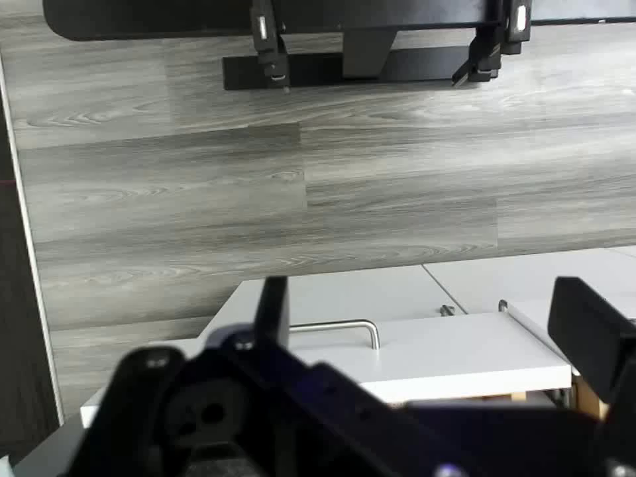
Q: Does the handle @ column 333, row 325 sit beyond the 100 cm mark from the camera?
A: no
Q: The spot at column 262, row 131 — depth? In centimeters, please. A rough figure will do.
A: 112
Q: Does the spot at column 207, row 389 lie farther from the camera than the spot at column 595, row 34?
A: no
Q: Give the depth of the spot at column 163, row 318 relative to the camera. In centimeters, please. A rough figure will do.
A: 117
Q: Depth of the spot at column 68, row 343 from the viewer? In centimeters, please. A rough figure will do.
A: 118
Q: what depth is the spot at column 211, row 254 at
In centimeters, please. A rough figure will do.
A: 115
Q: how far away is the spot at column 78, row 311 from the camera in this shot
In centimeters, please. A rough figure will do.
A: 117
